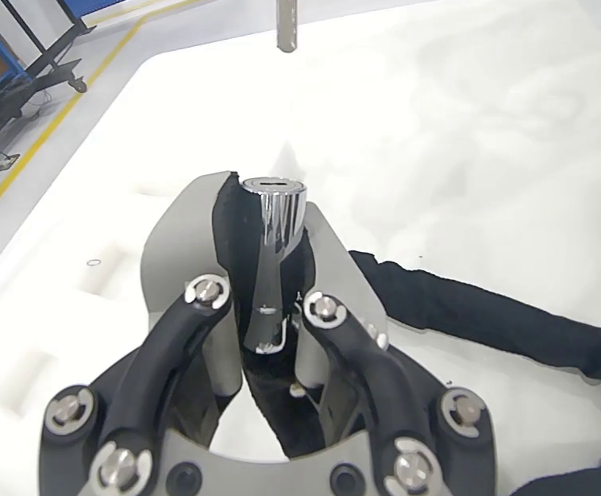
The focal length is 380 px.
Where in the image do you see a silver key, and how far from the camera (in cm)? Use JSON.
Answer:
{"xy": [287, 3], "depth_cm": 12.8}

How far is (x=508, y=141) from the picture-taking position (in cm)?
30.8

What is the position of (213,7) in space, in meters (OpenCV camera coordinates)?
(-0.590, -1.651, 2.423)

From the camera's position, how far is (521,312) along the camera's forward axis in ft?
0.667

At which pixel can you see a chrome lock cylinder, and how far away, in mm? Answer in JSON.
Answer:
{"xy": [278, 201], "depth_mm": 101}

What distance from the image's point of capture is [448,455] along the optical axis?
2.78 inches

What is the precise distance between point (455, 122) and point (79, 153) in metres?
0.438

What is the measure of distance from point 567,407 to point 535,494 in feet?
0.148

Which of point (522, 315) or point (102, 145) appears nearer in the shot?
point (522, 315)

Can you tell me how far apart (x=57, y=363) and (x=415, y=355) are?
22.4 cm

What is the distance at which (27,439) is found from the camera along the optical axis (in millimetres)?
208

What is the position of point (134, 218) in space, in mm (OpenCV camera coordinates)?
(-138, -24, 305)

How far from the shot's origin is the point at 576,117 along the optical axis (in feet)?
1.002

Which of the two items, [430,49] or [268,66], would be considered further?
[268,66]

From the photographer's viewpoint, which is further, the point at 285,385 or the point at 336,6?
the point at 336,6

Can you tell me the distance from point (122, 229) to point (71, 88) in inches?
104.26

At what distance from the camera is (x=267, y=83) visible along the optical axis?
0.451m

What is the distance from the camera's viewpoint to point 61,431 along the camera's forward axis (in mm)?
67

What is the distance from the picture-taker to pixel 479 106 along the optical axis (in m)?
0.339
